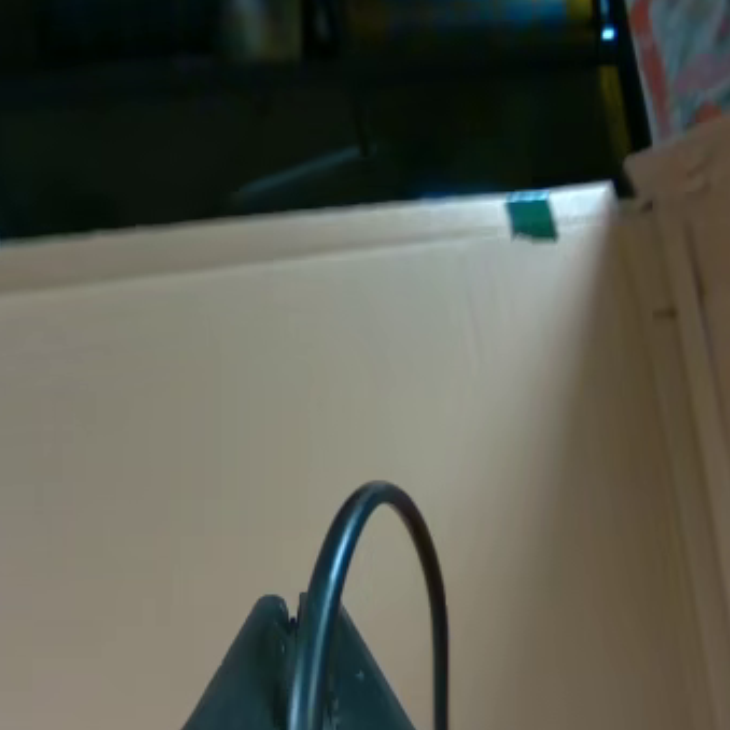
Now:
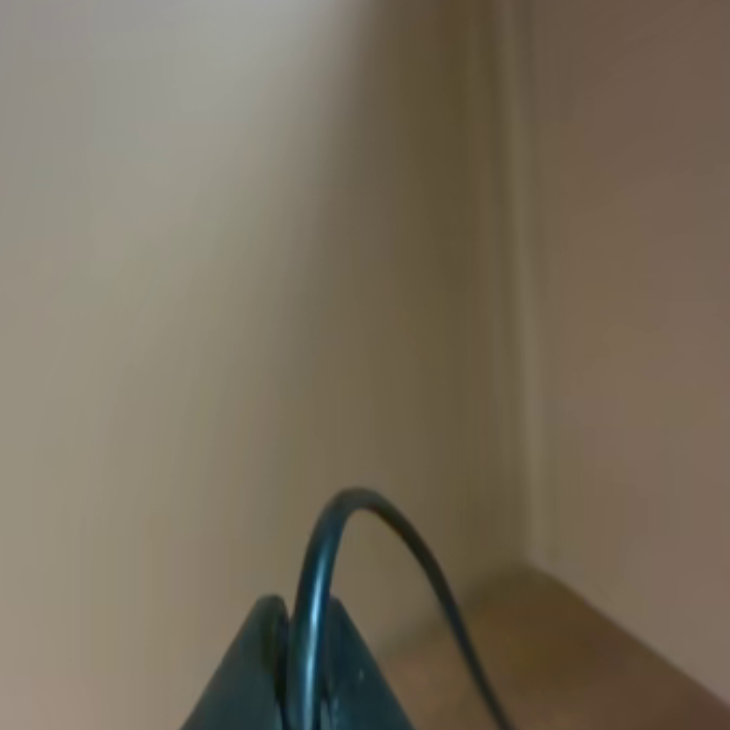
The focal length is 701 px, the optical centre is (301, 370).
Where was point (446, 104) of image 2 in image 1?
[642, 442]
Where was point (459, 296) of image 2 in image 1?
[669, 624]
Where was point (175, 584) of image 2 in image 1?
out of view
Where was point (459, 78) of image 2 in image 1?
[651, 420]
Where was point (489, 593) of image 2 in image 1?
out of view
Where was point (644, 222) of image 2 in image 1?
out of view
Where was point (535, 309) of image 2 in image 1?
out of view
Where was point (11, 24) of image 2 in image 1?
[296, 386]
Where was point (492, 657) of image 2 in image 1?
out of view
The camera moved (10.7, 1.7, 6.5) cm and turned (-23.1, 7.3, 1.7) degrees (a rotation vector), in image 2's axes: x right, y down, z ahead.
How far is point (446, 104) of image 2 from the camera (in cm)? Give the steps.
In image 1: (642, 442)
Lens distortion: small
Corrected for the turn = (642, 442) rotated by (23.1, -7.3, -1.7) degrees = (546, 147)
Shift in x = 546 - 446 = 100 px
Pixels from centre = 546 - 301 = 245 px
Depth = (focal length * move right - pixels from centre * move ahead) / shift = (701 * 10.7 - 245 * 6.5) / 100 = (7500.7 - 1592.5) / 100 = 5908.2 / 100 = 59.1 cm
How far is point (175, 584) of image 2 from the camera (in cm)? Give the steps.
In image 1: out of view, so can't triangulate
Depth by eye ~ 60.8 cm
